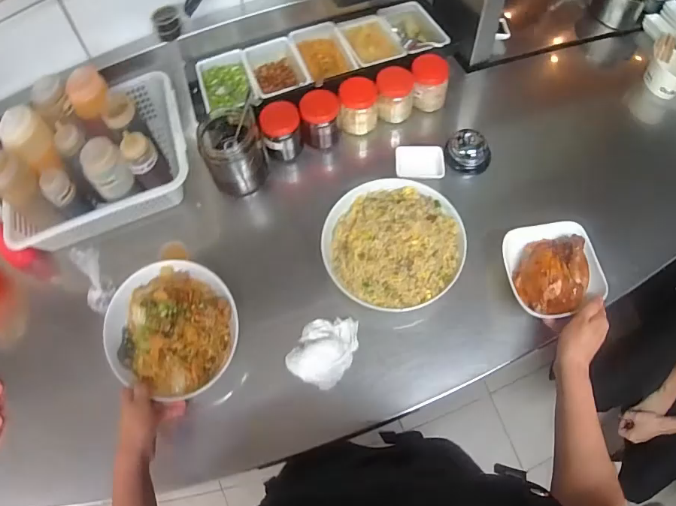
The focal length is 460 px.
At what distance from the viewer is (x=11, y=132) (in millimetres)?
557

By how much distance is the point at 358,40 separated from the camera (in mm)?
805

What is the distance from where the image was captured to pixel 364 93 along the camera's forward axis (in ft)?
2.404

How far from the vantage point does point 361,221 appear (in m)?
0.657

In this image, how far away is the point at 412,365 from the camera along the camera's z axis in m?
0.634

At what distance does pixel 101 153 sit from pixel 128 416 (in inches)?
14.64

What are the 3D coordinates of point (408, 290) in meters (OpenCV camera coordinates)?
(0.095, 0.052, 0.618)

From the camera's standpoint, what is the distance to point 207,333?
60.9 centimetres

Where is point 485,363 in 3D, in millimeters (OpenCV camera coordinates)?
(212, 166, 640)

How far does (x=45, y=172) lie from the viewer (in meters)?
0.609

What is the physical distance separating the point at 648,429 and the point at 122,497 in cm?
109.6

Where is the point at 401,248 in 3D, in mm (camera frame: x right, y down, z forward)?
(85, -6, 622)

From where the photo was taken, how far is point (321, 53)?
79.6cm

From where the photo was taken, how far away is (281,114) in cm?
71.7
